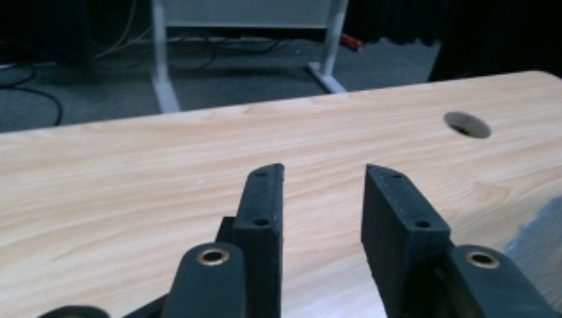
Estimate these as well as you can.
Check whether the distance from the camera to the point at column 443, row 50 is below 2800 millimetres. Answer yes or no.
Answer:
yes
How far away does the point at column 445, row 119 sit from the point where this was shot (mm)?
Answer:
Looks like 397 millimetres.
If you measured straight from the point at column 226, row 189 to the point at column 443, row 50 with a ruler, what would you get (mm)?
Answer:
That's roughly 1377 millimetres.
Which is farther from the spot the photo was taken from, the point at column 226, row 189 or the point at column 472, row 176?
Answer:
The point at column 472, row 176 lies farther out.
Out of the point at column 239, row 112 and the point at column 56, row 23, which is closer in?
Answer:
Should be the point at column 239, row 112.
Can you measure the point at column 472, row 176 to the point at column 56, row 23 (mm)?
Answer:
Best guess: 1375 millimetres.
